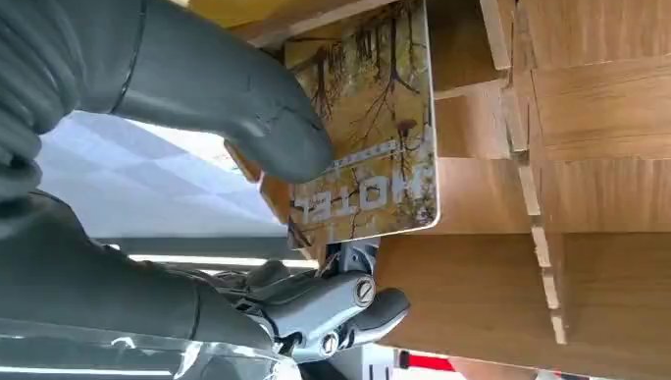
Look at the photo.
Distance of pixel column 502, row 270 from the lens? Looks like 8.6 in.
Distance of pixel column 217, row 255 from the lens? Looks like 166.5 in.
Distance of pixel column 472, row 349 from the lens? Looks like 8.3 in.
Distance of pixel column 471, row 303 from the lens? Looks like 8.7 in.
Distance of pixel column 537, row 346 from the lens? Looks like 7.7 in.
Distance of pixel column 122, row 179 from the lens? Looks like 112.6 in.
